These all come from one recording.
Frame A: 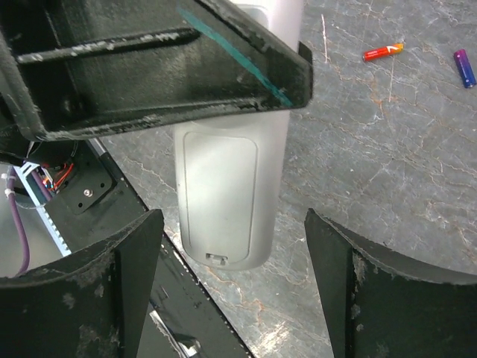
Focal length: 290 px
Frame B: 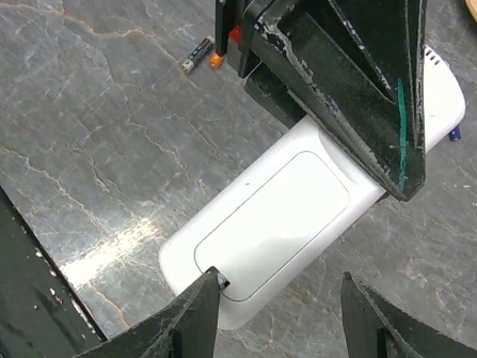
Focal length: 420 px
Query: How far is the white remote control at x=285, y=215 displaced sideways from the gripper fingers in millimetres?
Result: Right by 3 mm
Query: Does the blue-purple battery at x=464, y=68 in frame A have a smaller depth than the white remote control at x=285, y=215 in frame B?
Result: No
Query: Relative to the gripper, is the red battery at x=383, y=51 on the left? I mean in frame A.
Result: No
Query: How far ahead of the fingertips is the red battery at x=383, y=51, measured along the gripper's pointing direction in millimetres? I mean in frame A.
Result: 248 mm
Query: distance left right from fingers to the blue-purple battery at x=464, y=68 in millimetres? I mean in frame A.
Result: Right by 256 mm
